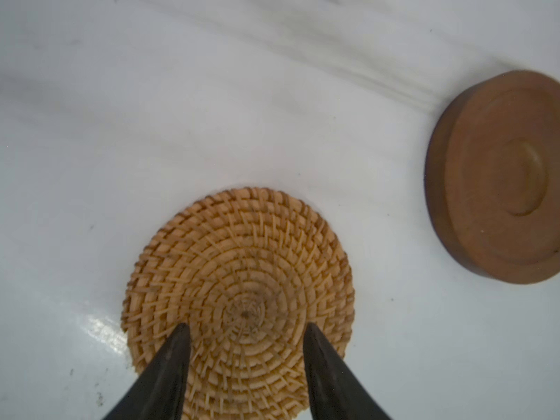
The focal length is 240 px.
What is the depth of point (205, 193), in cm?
11.0
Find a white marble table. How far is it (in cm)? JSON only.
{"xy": [60, 163], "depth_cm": 9.9}
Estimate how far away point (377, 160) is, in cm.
12.5
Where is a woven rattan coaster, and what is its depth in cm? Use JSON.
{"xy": [238, 268], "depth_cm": 10.8}
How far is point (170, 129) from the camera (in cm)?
10.7
